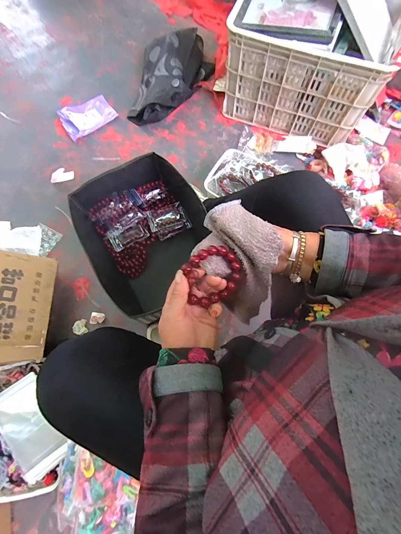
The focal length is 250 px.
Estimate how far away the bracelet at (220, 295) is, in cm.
34.5
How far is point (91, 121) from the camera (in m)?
0.988
